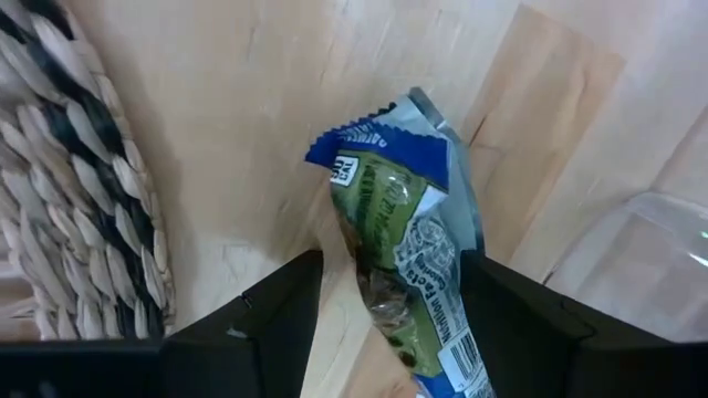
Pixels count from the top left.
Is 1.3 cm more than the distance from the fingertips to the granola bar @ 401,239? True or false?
False
